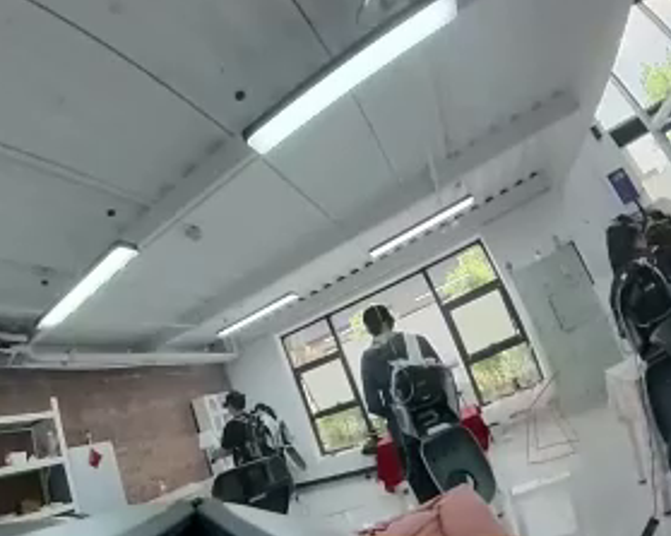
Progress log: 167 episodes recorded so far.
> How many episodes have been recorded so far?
So far, 167 episodes have been recorded.
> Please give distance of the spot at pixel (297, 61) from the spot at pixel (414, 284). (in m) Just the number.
4.30
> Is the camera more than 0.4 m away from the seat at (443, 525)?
Yes.
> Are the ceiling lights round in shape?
No, they are long and straight.
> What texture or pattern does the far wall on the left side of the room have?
It has a brownish-red brick pattern.
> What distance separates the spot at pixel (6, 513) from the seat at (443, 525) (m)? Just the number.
3.50
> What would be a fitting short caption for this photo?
People wearing backpack gear in a bright workshop
